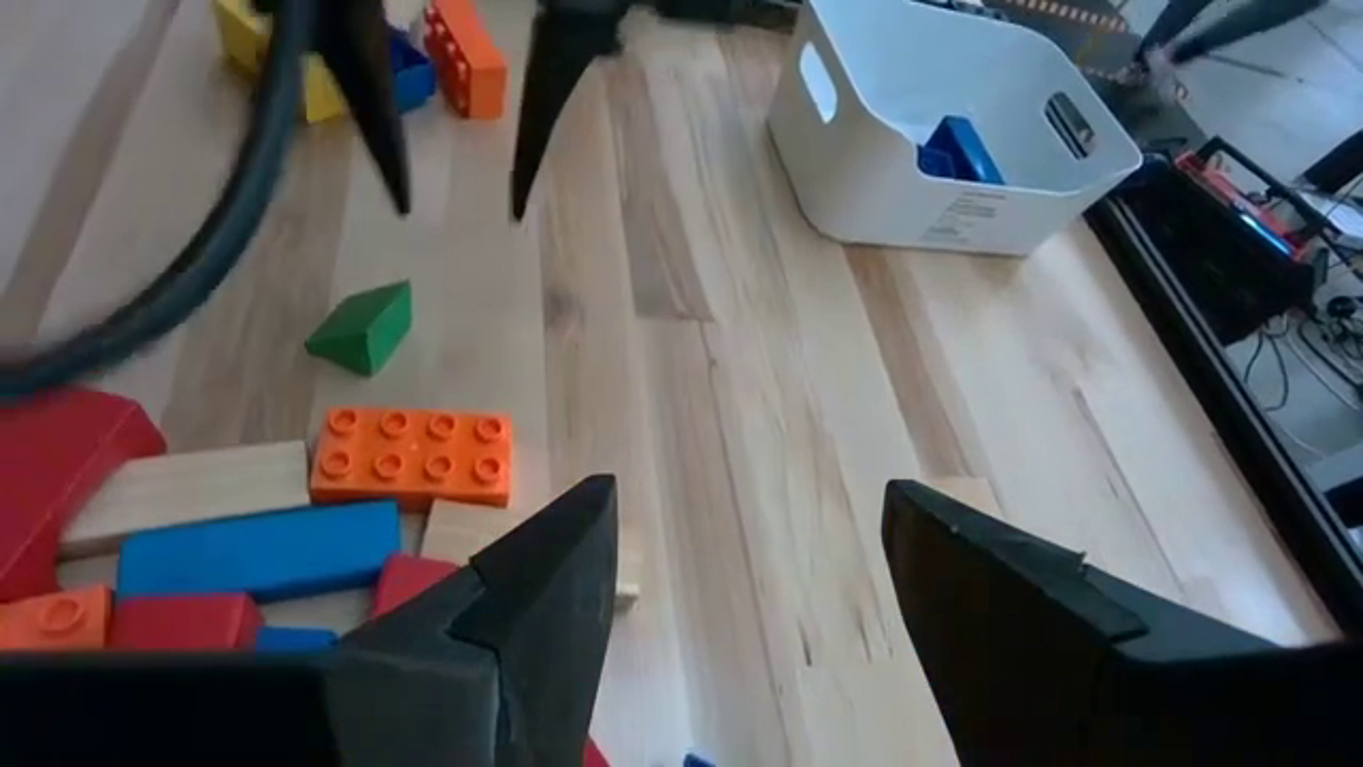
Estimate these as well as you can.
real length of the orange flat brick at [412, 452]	6 cm
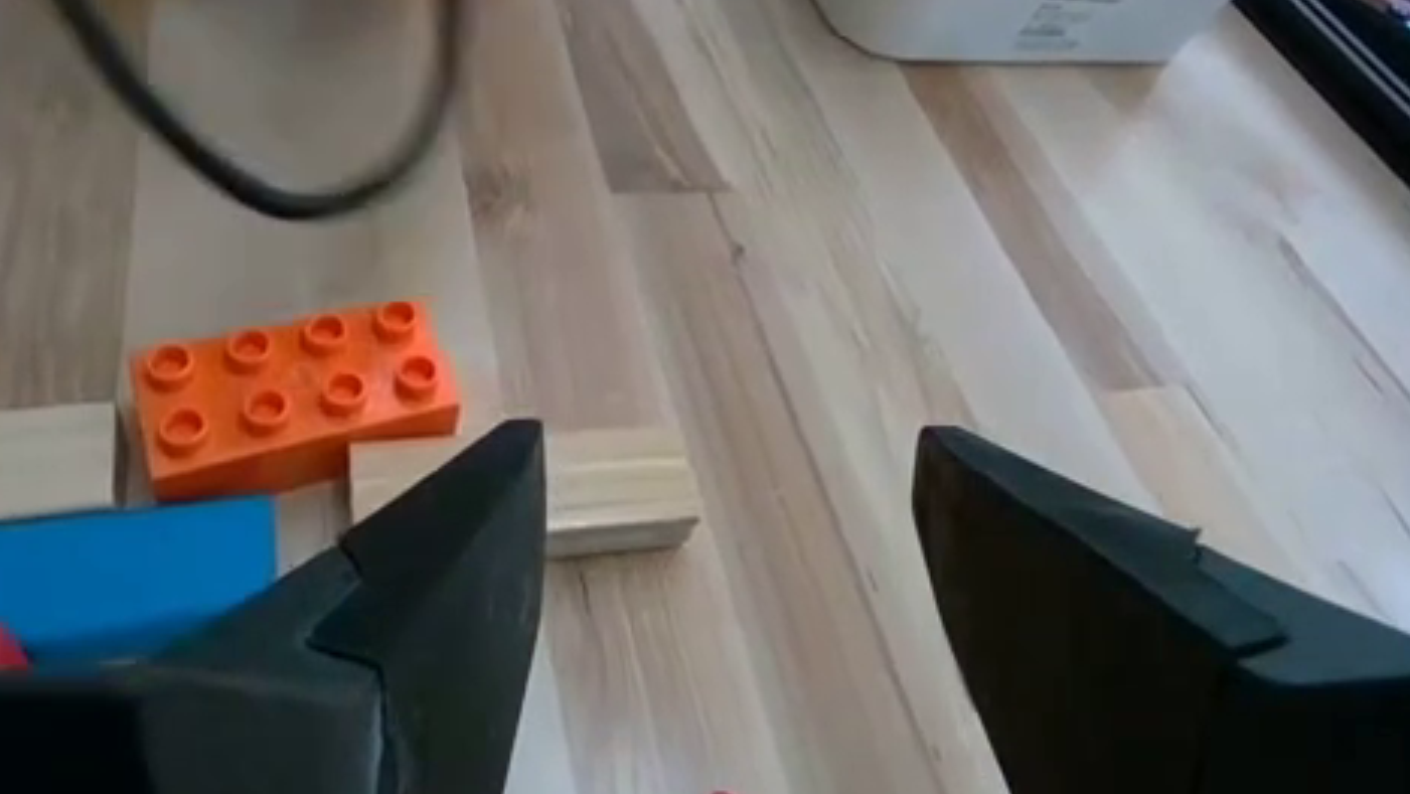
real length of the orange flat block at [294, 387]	6 cm
